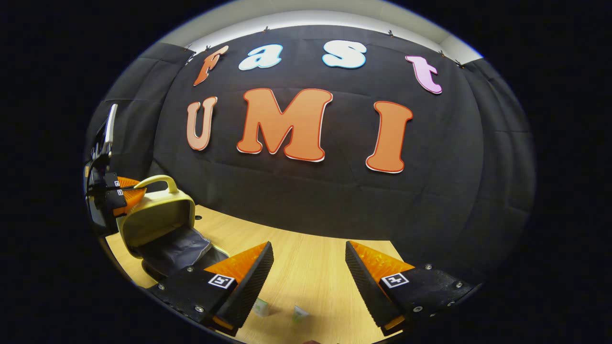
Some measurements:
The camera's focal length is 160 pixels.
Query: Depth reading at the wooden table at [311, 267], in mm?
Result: Depth: 429 mm.
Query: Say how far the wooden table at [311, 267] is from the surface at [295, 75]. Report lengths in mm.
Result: Best guess: 808 mm.
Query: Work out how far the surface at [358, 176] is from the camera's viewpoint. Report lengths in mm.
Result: Its depth is about 531 mm.
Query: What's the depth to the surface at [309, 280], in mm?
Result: Estimated at 364 mm.
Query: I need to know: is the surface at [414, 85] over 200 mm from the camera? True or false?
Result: True
